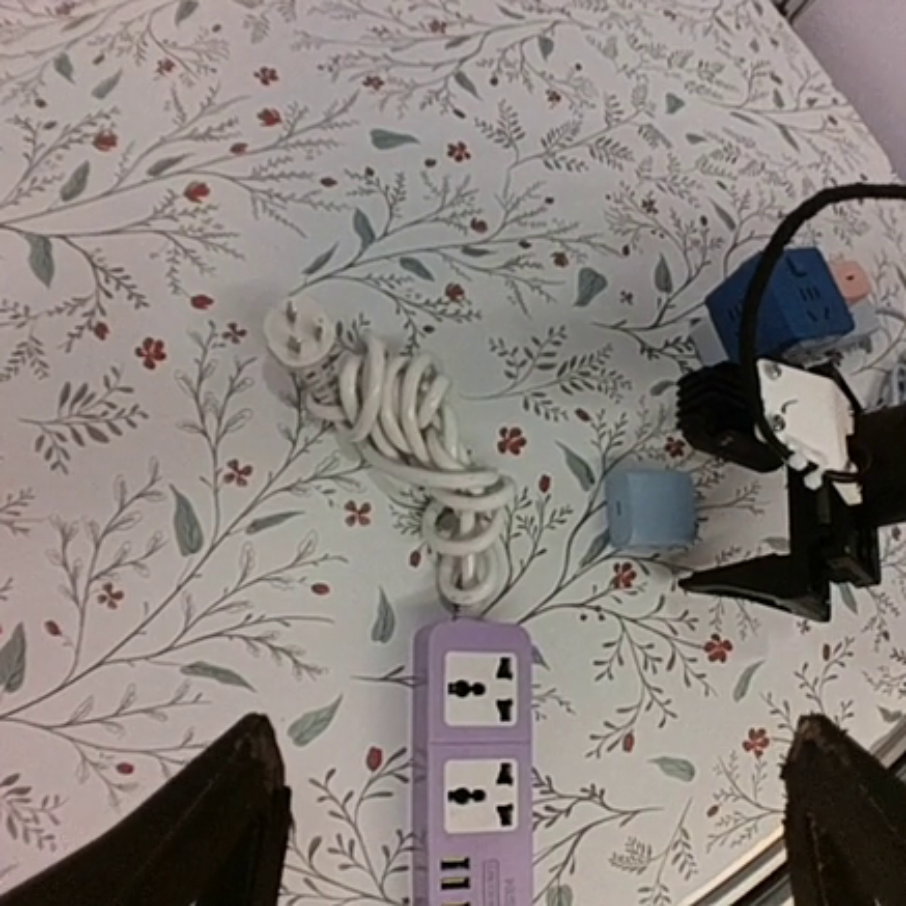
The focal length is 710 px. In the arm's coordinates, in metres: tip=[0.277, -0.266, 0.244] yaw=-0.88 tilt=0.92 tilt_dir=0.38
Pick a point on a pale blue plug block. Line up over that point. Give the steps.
Pale blue plug block: at (652, 502)
Spot straight below the gripper: (338, 710)
Gap right in the image ~ 0.151 m
Gap up in the image ~ 0.112 m
Image right, in the arm's axes = (cos(yaw), sin(yaw)) = (cos(-0.88), sin(-0.88)) = (0.637, -0.771)
Image up, in the arm's axes = (-sin(yaw), cos(yaw)) = (0.771, 0.637)
Move = gap right * image right + gap up * image up = 0.151 * (0.637, -0.771) + 0.112 * (0.771, 0.637) = (0.183, -0.045) m
New position = tip + move = (0.277, -0.266) + (0.183, -0.045) = (0.460, -0.311) m
Distance to move = sqrt(0.183**2 + (-0.045)**2) = 0.188 m
Lined up to begin with (within 0.02 m)? 0.188 >= 0.02, so no
